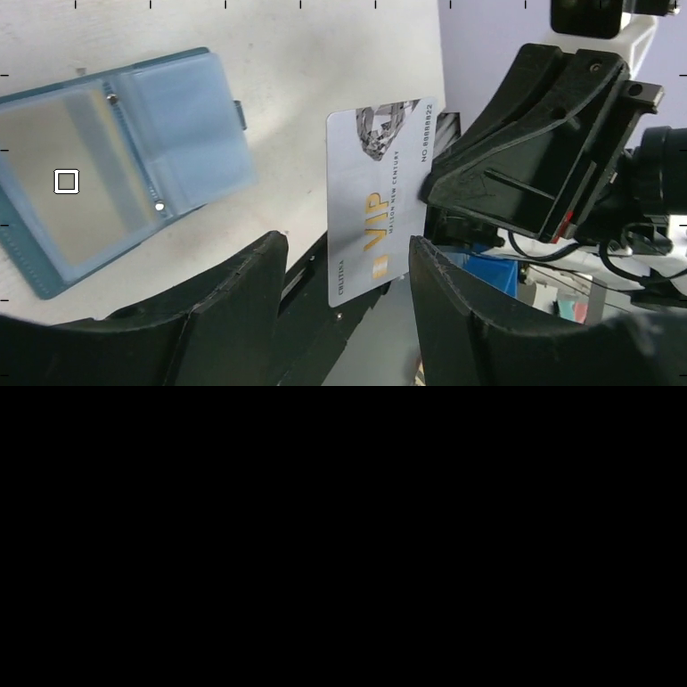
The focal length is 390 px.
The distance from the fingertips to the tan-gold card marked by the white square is 16.5 cm.
